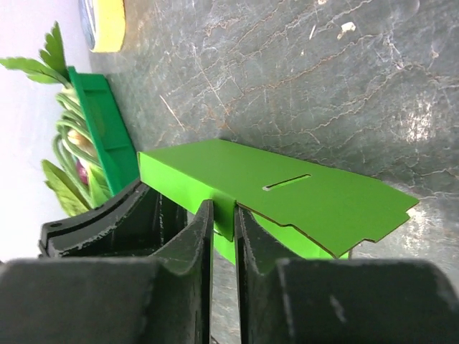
If the crate seen at (100, 122) were pushed directly away from the centre of the photo, which way would it move in the image, left or right? left
Is the strip of image to the left of the crate seen at (100, 122) wider than the strip to its right? no
